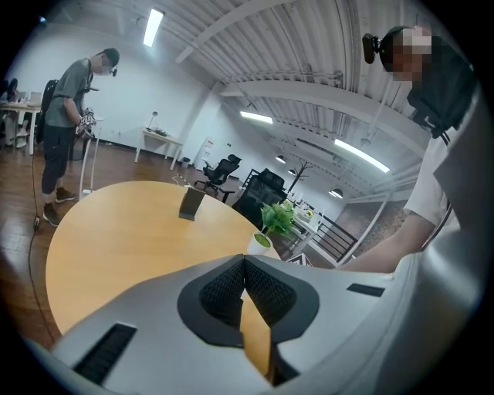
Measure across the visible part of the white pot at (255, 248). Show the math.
Real size ~ 9.5 cm
Edges: (250, 240), (268, 249)
Size in pixels = sqrt((268 - 250)**2 + (249 - 240)**2) = 20 px
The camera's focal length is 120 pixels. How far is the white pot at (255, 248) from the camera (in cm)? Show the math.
Depth = focal length * real size / size in pixels = 120 * 9.5 / 20 = 57.0 cm
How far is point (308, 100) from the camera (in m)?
1.622
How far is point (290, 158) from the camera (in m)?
4.989
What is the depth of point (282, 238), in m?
2.726
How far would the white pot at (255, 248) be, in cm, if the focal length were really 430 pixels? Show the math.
Depth = focal length * real size / size in pixels = 430 * 9.5 / 20 = 204.2 cm
